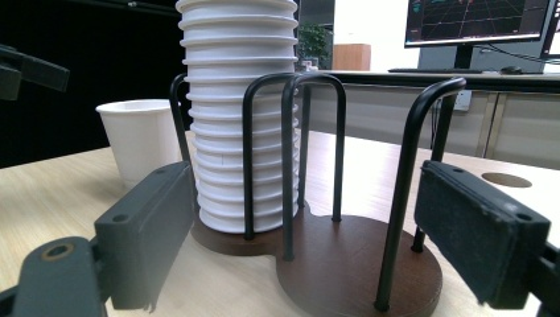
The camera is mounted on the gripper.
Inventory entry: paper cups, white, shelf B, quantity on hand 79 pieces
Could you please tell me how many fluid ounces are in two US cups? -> 16 US fluid ounces
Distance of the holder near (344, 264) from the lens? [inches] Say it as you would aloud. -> Seven inches.
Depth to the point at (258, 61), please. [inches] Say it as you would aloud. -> Seven inches.
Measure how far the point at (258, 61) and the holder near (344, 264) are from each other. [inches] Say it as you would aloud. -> Six inches.
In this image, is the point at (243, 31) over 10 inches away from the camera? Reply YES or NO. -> NO.
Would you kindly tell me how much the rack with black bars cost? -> The photo can't tell me that
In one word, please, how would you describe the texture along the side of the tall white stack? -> Ridged
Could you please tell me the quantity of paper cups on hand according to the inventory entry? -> The inventory entry lists 79 pieces on hand.
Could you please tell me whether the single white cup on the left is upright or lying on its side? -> It is upright
